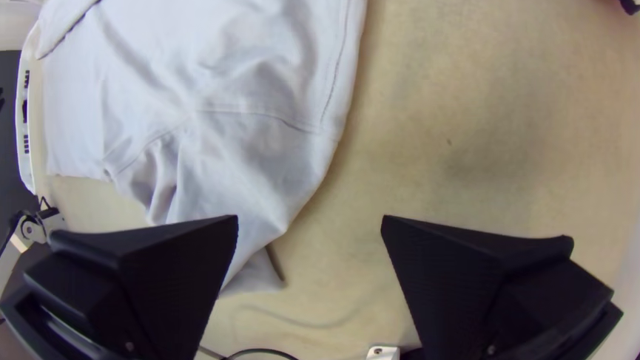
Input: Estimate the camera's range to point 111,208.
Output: Its depth is about 235 mm.
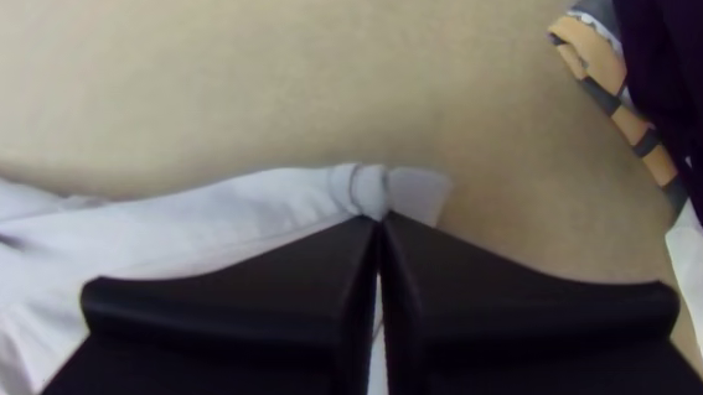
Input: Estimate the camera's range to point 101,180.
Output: Its depth is about 188 mm.
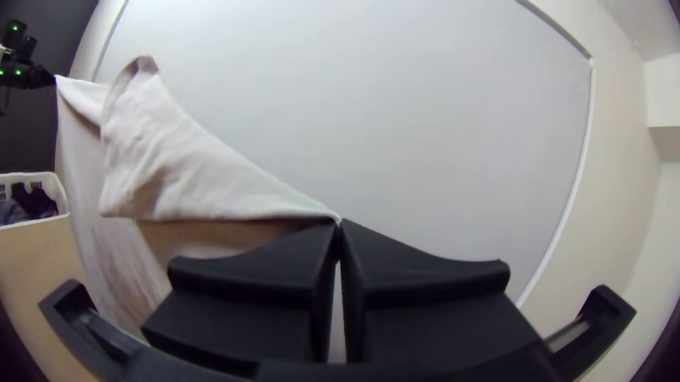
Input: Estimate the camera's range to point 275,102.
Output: Its depth is about 545 mm.
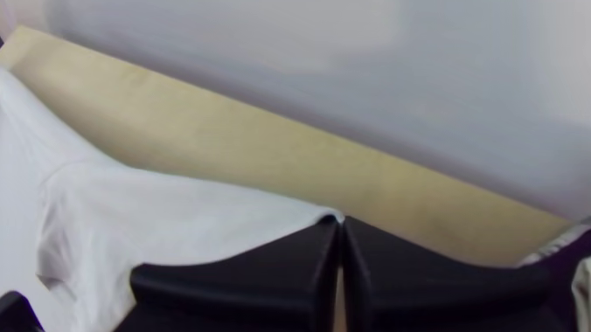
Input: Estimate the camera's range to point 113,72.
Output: Its depth is about 271 mm.
